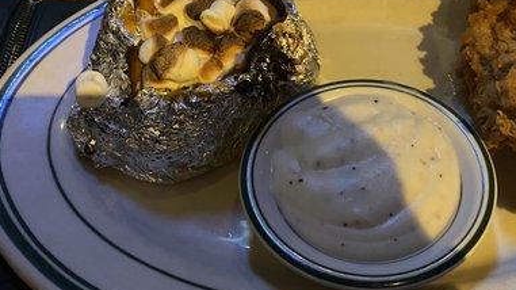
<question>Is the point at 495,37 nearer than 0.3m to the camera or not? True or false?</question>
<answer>False.</answer>
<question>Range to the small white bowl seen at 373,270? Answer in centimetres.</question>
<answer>41.9cm.</answer>
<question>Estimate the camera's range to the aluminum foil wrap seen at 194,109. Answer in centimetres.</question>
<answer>44.8cm.</answer>
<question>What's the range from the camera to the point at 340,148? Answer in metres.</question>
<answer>0.450m.</answer>
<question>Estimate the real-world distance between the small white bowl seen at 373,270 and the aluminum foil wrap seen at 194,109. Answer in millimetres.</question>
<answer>108mm.</answer>
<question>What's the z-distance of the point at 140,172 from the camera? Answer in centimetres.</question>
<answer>46.8cm.</answer>
